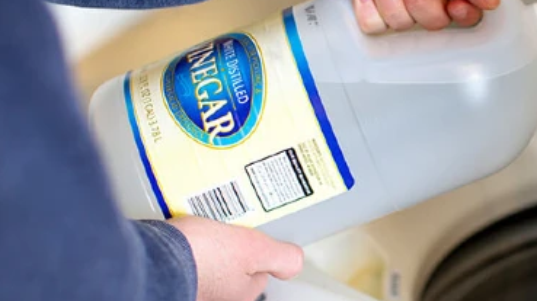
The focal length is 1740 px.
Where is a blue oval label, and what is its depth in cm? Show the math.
Location: (217, 90)
Edges: (201, 143), (233, 35)
Size in the image = √((233 − 201)² + (143 − 35)²) = 113 px
Actual size ≈ 6.7 cm
Depth = focal length × actual size ÷ size in the image = 1740 × 6.7 ÷ 113 = 103.2 cm
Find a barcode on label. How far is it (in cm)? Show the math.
Location: (220, 202)
Edges: (189, 205), (246, 202)
Size in the image = √((246 − 189)² + (205 − 202)²) = 57 px
Actual size ≈ 3.4 cm
Depth = focal length × actual size ÷ size in the image = 1740 × 3.4 ÷ 57 = 103.8 cm
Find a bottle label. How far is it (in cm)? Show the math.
Location: (237, 128)
Edges: (124, 90), (351, 175)
Size in the image = √((351 − 124)² + (175 − 90)²) = 242 px
Actual size ≈ 14.4 cm
Depth = focal length × actual size ÷ size in the image = 1740 × 14.4 ÷ 242 = 103.5 cm
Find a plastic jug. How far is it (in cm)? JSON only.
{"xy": [331, 117], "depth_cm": 106.2}
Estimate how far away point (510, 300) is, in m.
1.287
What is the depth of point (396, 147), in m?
1.073
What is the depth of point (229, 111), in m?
1.029
